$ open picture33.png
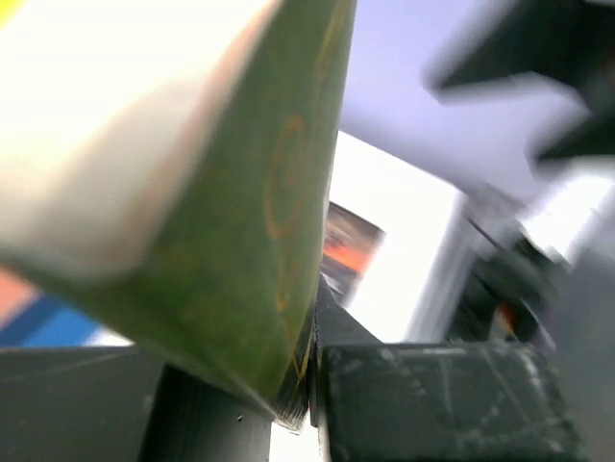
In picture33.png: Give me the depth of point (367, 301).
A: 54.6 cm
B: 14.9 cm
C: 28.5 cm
A
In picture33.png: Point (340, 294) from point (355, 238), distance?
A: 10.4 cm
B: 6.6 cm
A
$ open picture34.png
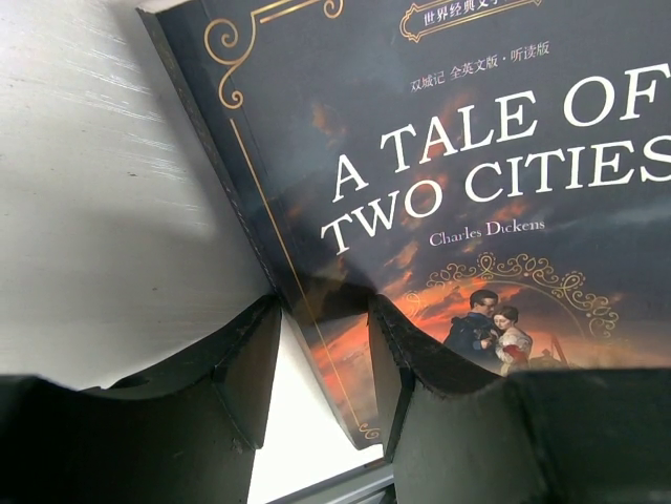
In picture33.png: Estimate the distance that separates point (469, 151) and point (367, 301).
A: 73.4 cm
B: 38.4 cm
B
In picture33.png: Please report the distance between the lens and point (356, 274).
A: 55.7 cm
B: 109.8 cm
A
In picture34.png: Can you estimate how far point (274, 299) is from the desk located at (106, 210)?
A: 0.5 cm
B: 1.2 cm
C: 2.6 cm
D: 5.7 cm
D
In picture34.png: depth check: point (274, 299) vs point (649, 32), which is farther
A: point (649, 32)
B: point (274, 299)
B
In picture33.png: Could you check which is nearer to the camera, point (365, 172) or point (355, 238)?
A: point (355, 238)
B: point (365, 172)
A
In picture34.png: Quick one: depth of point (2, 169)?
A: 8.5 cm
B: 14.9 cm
A
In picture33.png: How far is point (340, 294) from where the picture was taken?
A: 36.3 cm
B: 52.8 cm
B
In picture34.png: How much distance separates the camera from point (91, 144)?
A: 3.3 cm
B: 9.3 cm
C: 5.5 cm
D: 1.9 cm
B
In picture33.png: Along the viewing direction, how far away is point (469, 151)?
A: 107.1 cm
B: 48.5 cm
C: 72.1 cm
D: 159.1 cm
C
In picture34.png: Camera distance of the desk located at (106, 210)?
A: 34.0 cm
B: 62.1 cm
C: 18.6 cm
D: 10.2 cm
D
